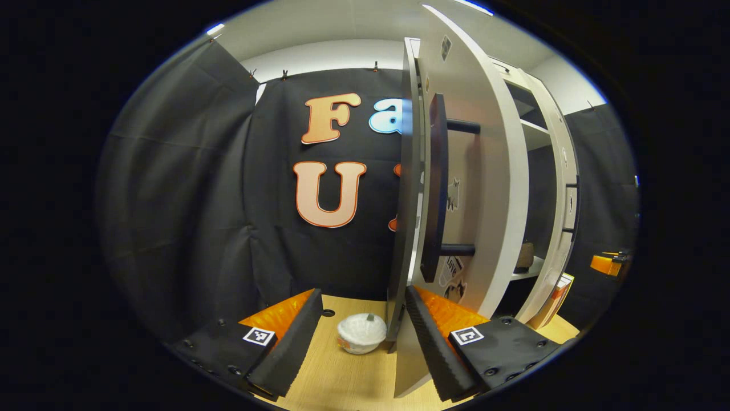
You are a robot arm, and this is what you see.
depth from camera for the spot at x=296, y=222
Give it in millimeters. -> 833 mm.
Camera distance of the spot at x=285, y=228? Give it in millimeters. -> 847 mm.
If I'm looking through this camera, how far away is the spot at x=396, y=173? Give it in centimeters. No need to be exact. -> 75 cm.
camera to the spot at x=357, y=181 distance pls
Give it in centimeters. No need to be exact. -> 76 cm.
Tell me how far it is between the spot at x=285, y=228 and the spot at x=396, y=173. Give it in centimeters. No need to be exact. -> 61 cm.
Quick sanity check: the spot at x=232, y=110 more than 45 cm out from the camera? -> Yes.
